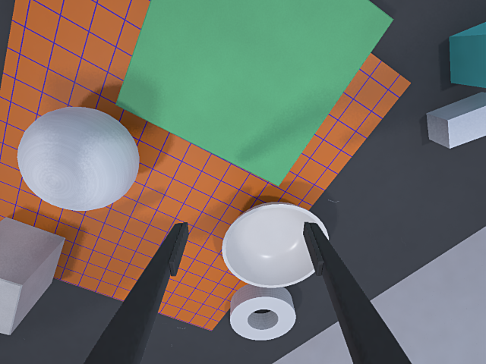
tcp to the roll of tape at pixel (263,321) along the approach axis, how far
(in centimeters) 7.8 centimeters
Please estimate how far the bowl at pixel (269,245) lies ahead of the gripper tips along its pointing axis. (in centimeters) 8.2 centimeters
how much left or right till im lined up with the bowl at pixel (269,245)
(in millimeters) 23 millimeters right
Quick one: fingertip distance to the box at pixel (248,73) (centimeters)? 9.6 centimeters
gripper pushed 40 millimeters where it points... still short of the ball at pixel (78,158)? no
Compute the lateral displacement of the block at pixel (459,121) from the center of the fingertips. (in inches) 5.8 inches right
